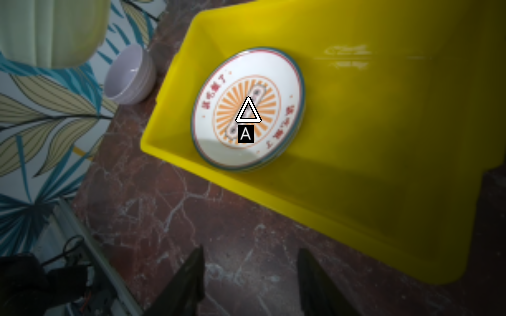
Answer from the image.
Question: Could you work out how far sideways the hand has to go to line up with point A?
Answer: 0.004 metres right

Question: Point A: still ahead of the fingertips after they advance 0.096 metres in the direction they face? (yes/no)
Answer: yes

